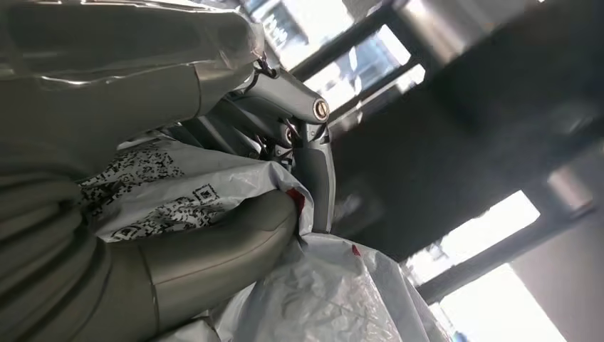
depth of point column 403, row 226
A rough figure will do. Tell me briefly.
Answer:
The camera is separated from point column 403, row 226 by 0.31 metres.
